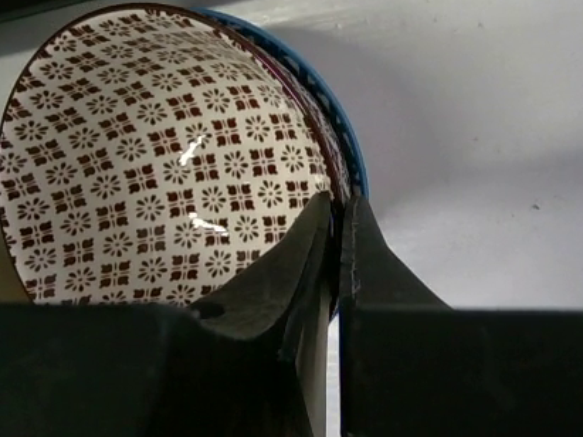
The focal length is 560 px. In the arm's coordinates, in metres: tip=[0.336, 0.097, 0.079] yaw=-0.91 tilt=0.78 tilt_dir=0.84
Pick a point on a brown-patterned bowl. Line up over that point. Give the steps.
Brown-patterned bowl: pixel (165, 151)
Where the gripper would land: (380, 168)
Error right in the picture: about -0.063 m
Error up in the picture: about 0.011 m
Picture right, in the arm's axes = (cos(yaw), sin(yaw)) = (cos(-0.91), sin(-0.91)) = (0.614, -0.790)
Picture up, in the arm's axes = (-sin(yaw), cos(yaw)) = (0.790, 0.614)
Move = error right * picture right + error up * picture up = -0.063 * (0.614, -0.790) + 0.011 * (0.790, 0.614) = (-0.030, 0.057) m
Target = tip + move = (0.336, 0.097) + (-0.030, 0.057) = (0.306, 0.154) m
Length of the move = sqrt((-0.030)^2 + 0.057^2) = 0.064 m
Already lined up (within 0.02 m)? 0.064 >= 0.02, so no
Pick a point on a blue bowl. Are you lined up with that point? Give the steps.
Blue bowl: pixel (307, 75)
Where the gripper would land: (380, 168)
Error right in the picture: about -0.009 m
Error up in the picture: about 0.035 m
Picture right, in the arm's axes = (cos(yaw), sin(yaw)) = (cos(-0.91), sin(-0.91)) = (0.614, -0.790)
Picture up, in the arm's axes = (-sin(yaw), cos(yaw)) = (0.790, 0.614)
Move = error right * picture right + error up * picture up = -0.009 * (0.614, -0.790) + 0.035 * (0.790, 0.614) = (0.022, 0.029) m
Target = tip + move = (0.336, 0.097) + (0.022, 0.029) = (0.358, 0.126) m
Length of the move = sqrt(0.022^2 + 0.029^2) = 0.036 m
Lined up (within 0.02 m)? 0.036 >= 0.02, so no
